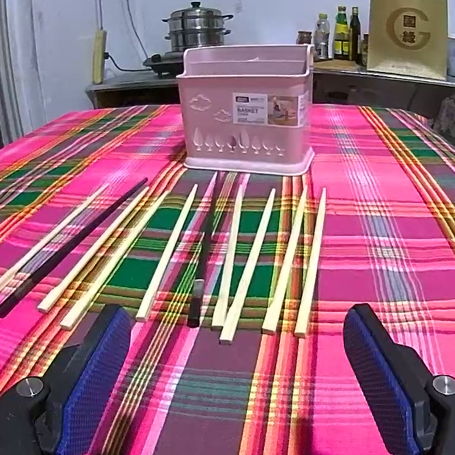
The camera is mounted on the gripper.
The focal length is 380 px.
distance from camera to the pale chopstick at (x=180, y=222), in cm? 32.1 centimeters from the camera.
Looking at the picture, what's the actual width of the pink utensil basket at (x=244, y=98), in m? Around 0.143 meters across.
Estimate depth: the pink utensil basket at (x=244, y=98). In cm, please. It's 38.3 centimeters away.
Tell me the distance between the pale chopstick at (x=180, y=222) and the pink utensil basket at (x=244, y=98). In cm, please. That's roughly 15.4 centimeters.
